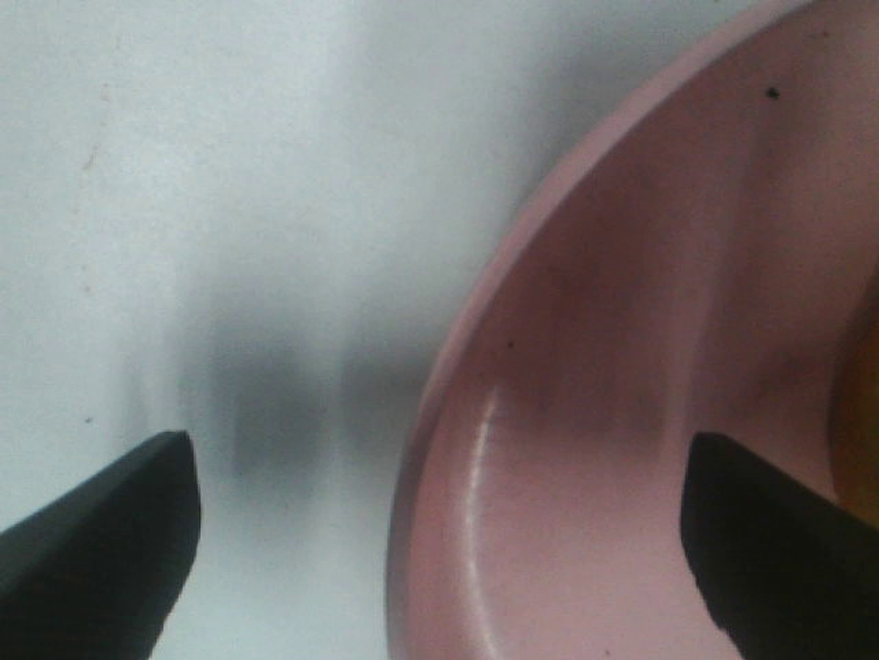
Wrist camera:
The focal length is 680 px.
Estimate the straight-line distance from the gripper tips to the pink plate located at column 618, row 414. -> 3.9 centimetres
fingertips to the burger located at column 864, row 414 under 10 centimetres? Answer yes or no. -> yes
